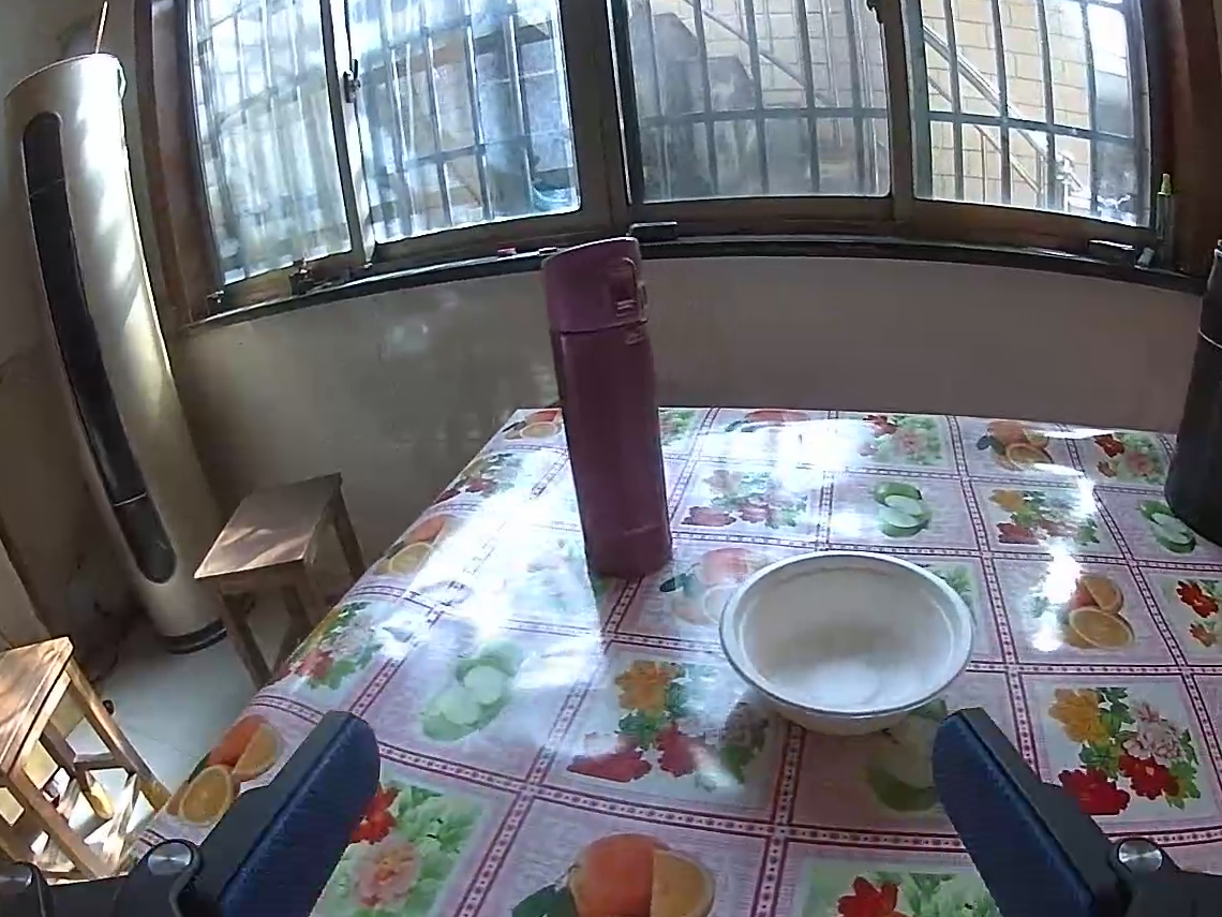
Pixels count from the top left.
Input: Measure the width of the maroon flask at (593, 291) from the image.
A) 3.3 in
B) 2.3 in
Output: B)
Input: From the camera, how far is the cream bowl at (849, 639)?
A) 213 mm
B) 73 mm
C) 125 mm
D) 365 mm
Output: D)
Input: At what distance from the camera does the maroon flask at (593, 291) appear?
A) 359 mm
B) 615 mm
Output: A)
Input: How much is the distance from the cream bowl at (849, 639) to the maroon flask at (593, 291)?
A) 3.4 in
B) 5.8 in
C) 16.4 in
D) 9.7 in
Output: D)
